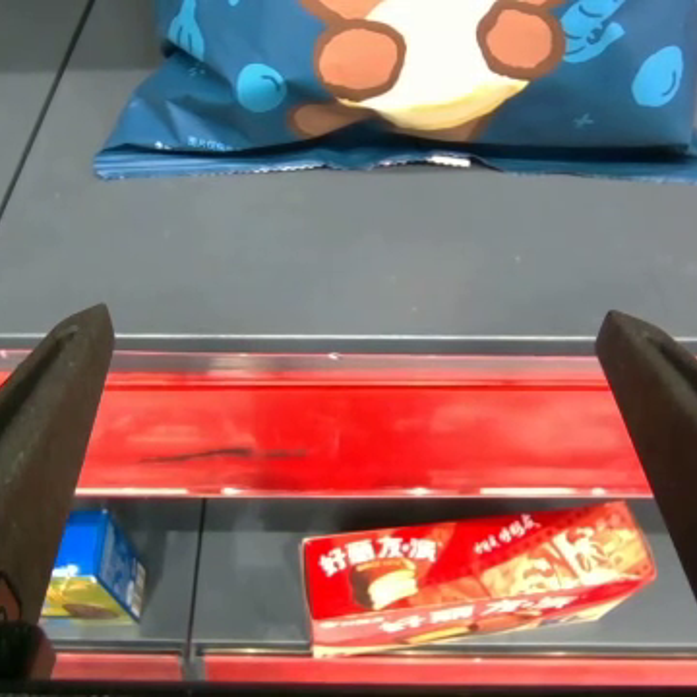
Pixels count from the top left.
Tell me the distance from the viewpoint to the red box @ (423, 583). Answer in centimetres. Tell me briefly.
The camera is 42.9 cm from the red box @ (423, 583).
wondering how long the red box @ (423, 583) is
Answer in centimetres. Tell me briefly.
My estimate is 24.0 cm.
